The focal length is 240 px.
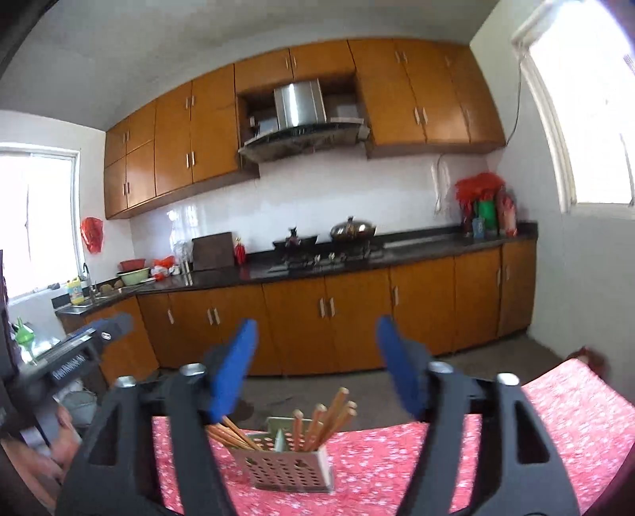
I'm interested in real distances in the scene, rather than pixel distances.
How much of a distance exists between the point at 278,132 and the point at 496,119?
1.727 metres

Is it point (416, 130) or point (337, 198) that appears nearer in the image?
point (416, 130)

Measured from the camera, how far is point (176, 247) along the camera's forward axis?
2.043 m

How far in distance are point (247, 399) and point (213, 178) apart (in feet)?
5.243

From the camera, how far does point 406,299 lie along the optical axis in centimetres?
141.6

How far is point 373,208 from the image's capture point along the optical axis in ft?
6.338

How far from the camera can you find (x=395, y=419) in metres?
1.058

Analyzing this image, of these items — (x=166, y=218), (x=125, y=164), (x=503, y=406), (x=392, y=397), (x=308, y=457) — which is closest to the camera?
(x=503, y=406)

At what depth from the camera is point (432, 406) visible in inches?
2.61

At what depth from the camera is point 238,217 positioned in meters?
2.053

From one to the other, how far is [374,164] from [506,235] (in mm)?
1192

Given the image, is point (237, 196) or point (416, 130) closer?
point (416, 130)

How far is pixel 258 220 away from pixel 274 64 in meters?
1.338

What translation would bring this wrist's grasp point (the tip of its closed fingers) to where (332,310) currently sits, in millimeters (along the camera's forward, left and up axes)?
(1343, -91, -285)

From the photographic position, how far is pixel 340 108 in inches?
71.60

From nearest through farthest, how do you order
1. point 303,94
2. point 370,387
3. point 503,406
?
point 503,406
point 370,387
point 303,94

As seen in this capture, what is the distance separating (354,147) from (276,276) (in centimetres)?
123.6

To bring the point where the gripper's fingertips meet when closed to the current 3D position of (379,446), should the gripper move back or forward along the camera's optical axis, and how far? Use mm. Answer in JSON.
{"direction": "forward", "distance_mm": 220}

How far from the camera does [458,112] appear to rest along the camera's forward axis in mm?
1377

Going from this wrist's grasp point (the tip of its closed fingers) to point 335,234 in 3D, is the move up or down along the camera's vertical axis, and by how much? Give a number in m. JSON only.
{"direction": "up", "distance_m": 0.195}

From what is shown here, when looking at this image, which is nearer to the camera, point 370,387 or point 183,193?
point 370,387

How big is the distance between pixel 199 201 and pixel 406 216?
1862 mm

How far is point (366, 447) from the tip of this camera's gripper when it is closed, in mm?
401

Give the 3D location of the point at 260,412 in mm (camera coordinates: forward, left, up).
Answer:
(1270, 347, -949)

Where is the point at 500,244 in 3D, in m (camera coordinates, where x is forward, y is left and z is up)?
(1.294, -1.215, 0.089)

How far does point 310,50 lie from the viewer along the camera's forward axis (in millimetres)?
1405

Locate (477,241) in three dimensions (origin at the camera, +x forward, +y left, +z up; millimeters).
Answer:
(1406, -1083, 113)
